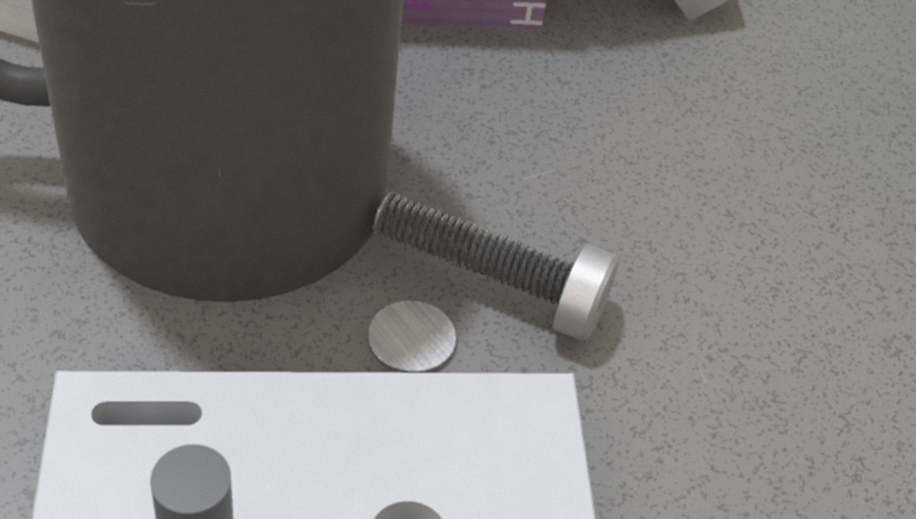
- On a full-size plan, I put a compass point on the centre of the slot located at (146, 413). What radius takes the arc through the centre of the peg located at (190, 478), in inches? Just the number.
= 2
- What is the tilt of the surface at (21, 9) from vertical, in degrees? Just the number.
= 0
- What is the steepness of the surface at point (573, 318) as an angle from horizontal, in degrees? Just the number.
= 79
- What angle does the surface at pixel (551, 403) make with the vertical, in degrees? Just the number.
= 90
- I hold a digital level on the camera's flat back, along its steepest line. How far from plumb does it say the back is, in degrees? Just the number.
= 49
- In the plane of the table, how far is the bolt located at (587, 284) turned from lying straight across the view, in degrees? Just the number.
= 24
